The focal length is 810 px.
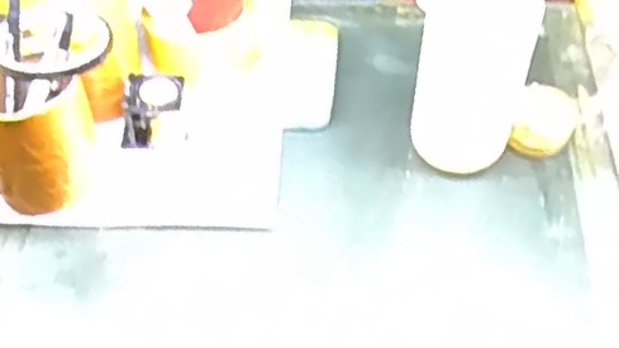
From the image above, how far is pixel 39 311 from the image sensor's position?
0.54 meters

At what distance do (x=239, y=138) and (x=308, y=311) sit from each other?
17.2 centimetres

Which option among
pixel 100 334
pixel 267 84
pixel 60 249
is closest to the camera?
pixel 100 334

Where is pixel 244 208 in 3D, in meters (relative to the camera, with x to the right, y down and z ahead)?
(-0.049, 0.026, 0.616)

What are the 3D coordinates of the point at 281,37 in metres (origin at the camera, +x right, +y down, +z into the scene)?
(-0.024, -0.117, 0.705)

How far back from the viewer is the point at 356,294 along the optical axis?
563 millimetres

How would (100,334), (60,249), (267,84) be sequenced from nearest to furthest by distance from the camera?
(100,334)
(60,249)
(267,84)

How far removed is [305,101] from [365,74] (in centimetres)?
5.9

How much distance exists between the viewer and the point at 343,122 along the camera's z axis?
2.191 feet

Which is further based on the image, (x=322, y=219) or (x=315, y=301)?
(x=322, y=219)

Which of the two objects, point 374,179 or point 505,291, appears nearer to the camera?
point 505,291

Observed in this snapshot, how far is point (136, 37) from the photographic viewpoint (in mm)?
665

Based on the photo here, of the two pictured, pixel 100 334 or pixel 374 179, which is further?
pixel 374 179

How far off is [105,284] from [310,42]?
28.1cm

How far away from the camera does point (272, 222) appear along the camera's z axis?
0.61 meters

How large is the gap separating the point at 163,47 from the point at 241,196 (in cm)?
15.6

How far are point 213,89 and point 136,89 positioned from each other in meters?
0.08

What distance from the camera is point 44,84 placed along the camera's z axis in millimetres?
571

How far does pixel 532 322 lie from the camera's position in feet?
1.81

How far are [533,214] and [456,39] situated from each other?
0.14 metres

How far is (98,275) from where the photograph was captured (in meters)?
0.56

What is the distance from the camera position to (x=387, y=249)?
593 millimetres

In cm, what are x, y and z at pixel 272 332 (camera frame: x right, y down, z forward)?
(-2.4, 10.4, 52.9)
